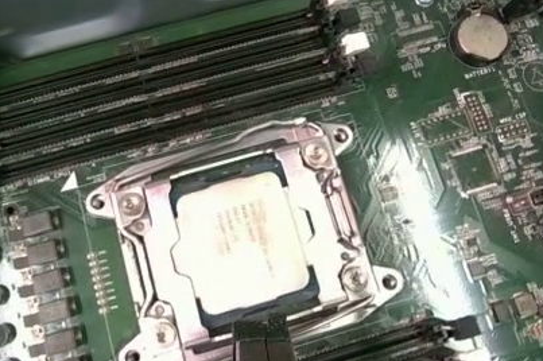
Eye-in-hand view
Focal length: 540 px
1. is the chip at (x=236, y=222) more than 3 cm across
Yes.
2. Moving the motherboard at (x=364, y=158) horizontally to reach the chip: right or left?
Left.
3. To be placed on the motherboard at (x=364, y=158), does the chip have to go down or up in the frame?
Up.
